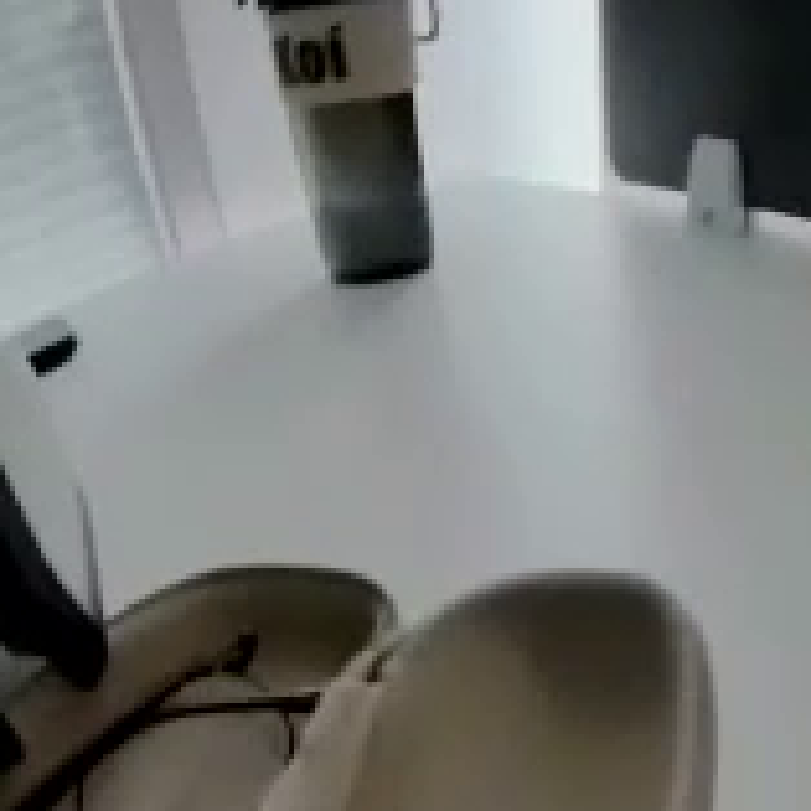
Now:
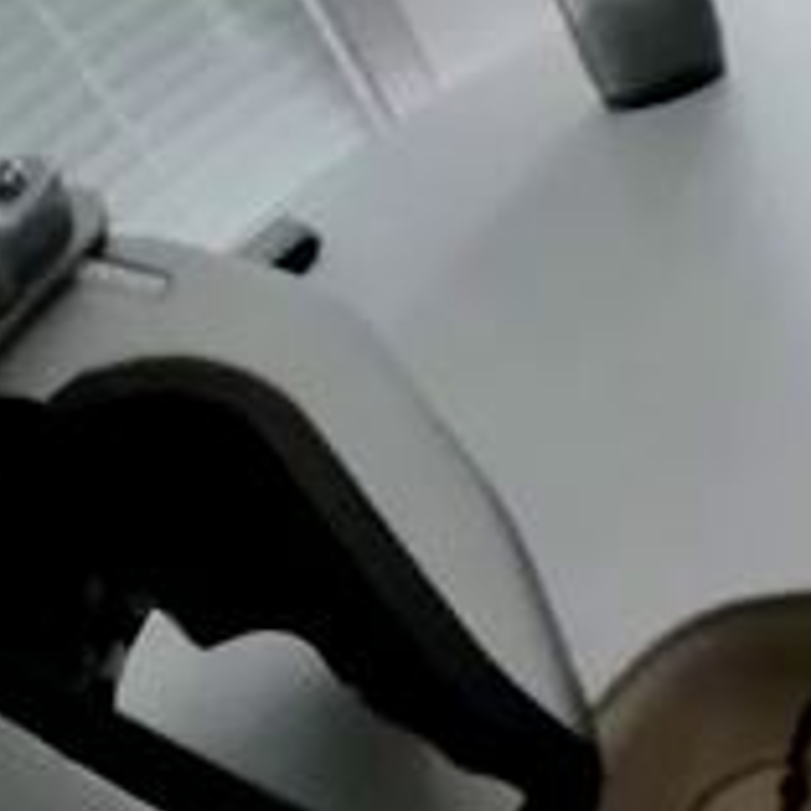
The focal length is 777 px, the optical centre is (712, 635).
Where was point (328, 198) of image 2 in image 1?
[100, 310]
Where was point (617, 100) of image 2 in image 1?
[340, 276]
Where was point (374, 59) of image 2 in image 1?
[177, 198]
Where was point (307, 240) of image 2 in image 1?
[67, 340]
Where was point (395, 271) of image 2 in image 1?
[124, 379]
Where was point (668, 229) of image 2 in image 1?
[328, 378]
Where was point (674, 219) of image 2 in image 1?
[335, 371]
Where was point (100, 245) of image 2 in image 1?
out of view
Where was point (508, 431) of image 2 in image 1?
[157, 500]
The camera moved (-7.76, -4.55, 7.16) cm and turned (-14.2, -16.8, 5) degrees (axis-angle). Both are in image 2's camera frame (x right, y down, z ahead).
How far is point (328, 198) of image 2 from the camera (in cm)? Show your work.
In image 1: (100, 310)
Lens distortion: too large to triangulate
Depth ≈ 39.9 cm
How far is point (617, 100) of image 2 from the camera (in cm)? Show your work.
In image 1: (340, 276)
Lens distortion: too large to triangulate
Depth ≈ 33.3 cm
